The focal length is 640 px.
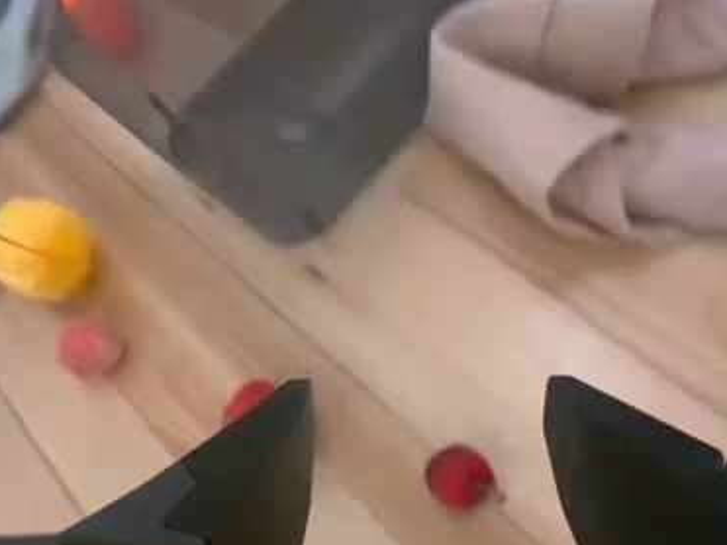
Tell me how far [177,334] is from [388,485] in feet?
0.410

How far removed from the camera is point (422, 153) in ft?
0.995

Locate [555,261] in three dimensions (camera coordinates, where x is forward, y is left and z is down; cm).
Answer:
(26.4, -8.0, -0.4)

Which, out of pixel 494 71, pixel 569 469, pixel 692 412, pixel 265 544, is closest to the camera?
pixel 265 544

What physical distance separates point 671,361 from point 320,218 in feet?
0.515

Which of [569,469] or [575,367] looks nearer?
[569,469]

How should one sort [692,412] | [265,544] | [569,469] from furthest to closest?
[692,412], [569,469], [265,544]

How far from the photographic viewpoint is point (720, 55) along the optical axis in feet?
0.860

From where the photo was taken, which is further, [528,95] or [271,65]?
[271,65]

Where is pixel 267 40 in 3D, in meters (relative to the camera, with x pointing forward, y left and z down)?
(0.361, 0.054, -0.130)

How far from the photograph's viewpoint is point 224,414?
253 millimetres

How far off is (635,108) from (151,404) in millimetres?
252

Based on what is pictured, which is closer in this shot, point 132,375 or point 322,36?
point 132,375

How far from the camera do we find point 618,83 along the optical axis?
258 millimetres

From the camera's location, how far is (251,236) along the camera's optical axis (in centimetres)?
31.3

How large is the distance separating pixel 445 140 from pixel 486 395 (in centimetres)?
12.4

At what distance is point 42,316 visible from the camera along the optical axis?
13.01 inches

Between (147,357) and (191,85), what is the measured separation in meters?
0.153

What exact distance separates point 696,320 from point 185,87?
0.278m

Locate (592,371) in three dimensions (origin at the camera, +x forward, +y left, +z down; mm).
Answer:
(241, -88, 38)

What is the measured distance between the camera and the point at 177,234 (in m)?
0.327

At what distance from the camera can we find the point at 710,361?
23.0 cm

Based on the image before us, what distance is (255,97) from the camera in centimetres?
34.5
